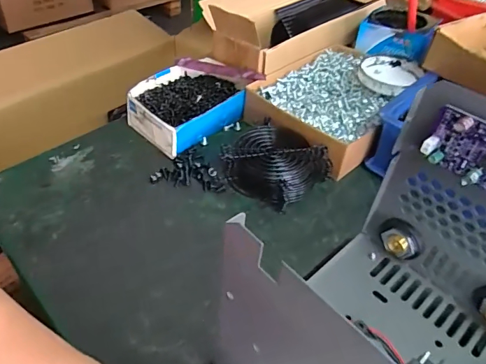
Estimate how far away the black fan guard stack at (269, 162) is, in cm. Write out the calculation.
Edge pixels: (223, 147), (310, 190)
Physical size ~ 11.2 cm
Apparent size = sqrt((310 - 223)**2 + (190 - 147)**2) = 97 px
Focal length ~ 420 px
Depth = focal length * physical size / apparent size = 420 * 11.2 / 97 = 48.5 cm
